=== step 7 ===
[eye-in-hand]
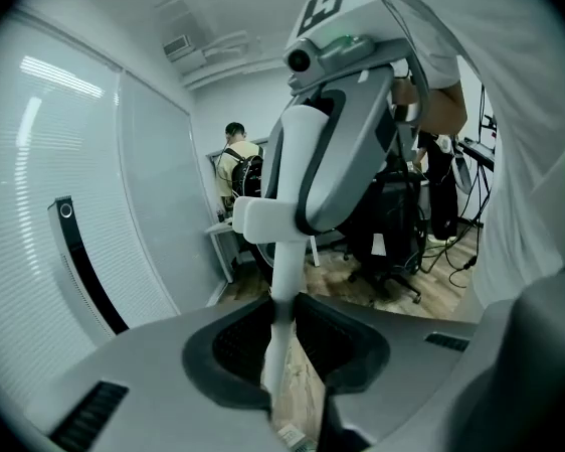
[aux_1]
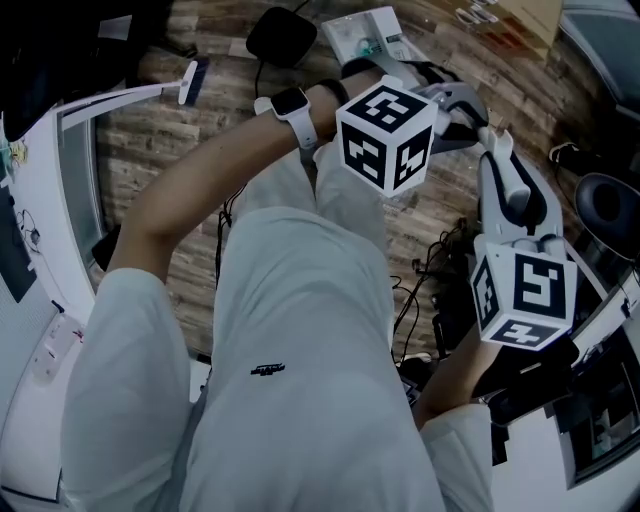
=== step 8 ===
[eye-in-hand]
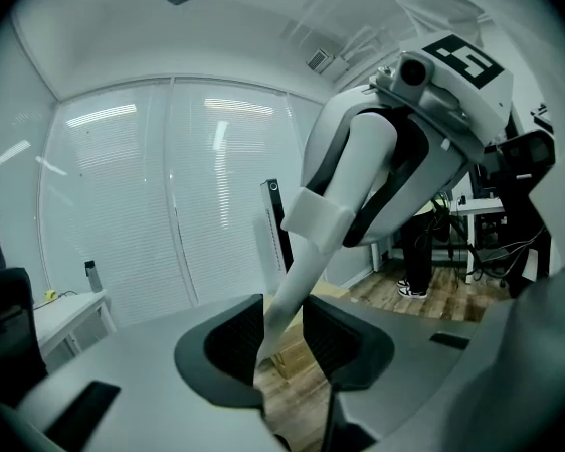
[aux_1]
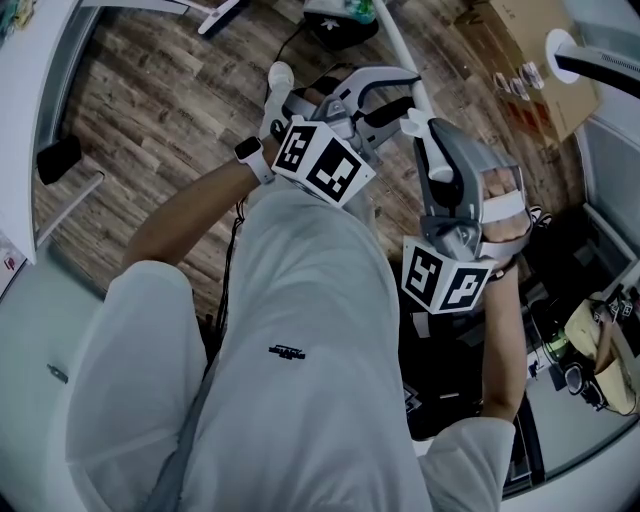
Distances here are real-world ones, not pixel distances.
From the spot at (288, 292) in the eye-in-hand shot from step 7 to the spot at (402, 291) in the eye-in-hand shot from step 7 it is 1495 millimeters.
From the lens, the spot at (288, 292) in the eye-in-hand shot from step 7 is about 88 millimeters away.
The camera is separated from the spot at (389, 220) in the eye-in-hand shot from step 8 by 83 millimeters.
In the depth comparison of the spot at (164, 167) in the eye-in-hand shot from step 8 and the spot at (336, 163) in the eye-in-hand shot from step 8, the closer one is the spot at (336, 163) in the eye-in-hand shot from step 8.
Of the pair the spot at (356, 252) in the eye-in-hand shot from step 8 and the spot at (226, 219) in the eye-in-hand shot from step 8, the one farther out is the spot at (356, 252) in the eye-in-hand shot from step 8.
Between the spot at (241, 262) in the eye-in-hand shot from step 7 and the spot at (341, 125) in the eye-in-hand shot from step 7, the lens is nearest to the spot at (341, 125) in the eye-in-hand shot from step 7.
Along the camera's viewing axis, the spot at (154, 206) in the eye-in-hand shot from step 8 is 815 millimeters out.
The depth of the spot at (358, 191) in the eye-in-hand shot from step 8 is 84 millimeters.
